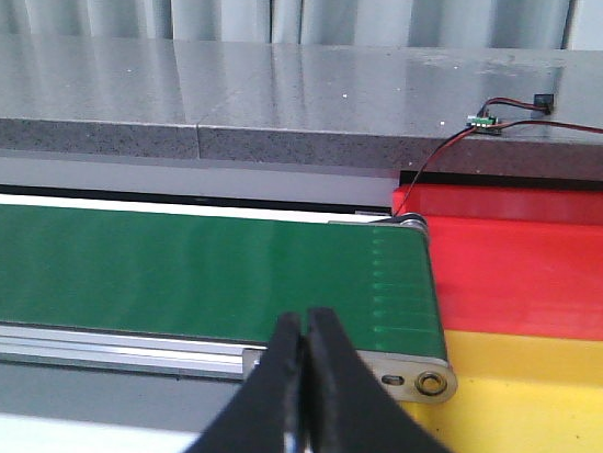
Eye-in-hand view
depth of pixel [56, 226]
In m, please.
Somewhere near 0.424 m.
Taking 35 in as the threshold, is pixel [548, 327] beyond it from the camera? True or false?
false
